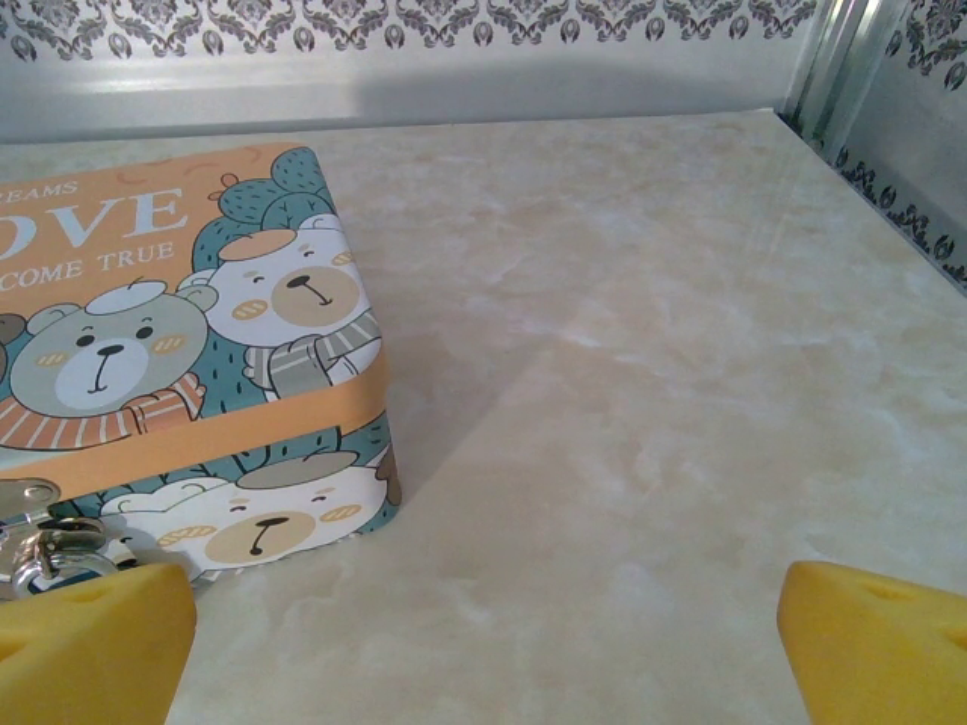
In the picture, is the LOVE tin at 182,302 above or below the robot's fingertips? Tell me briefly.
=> The LOVE tin at 182,302 appears above the robot's fingertips in the picture.
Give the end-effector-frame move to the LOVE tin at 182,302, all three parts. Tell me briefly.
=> 0.079 meters to the left, 0.021 meters up and 0.078 meters forward in the hand's frame.
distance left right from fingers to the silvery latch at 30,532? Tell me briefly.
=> Estimate: 0.104 meters to the left.
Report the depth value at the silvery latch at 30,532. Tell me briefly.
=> Its depth is about 0.134 meters.
